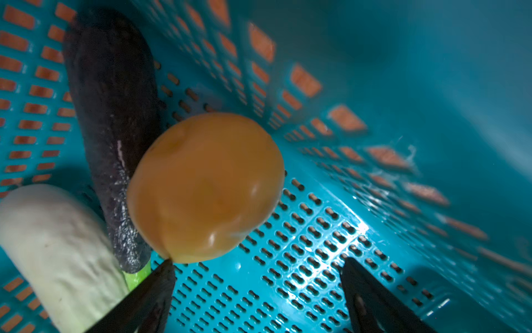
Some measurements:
the white-green leafy vegetable at pixel <54, 241> offset from gripper (L/R) - left: 125 mm
lateral correction for the dark eggplant at pixel <106, 50> - left
estimated depth of the dark eggplant at pixel <106, 50> - 86 mm
